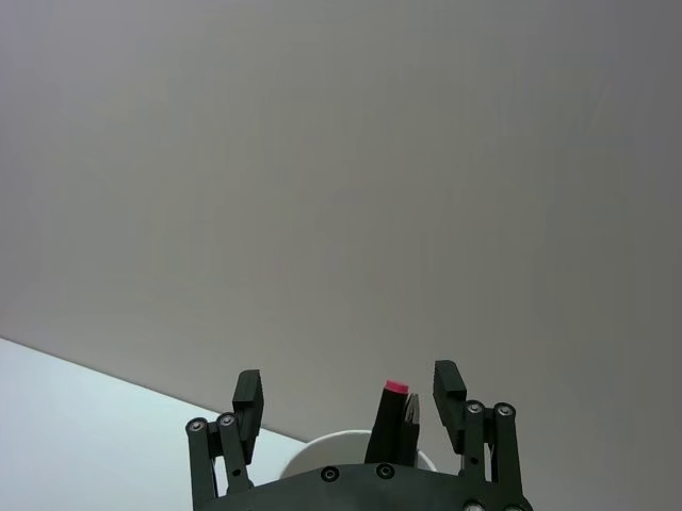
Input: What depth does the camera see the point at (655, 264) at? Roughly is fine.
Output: 24 cm.
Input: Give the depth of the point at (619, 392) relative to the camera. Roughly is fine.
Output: 26 cm.
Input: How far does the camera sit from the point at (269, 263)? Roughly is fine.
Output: 38 cm.
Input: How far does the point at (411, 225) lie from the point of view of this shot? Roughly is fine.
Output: 30 cm.
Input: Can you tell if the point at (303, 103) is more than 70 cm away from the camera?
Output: No.
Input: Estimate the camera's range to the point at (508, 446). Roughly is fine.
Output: 13 cm.
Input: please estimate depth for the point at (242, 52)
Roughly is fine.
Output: 33 cm.
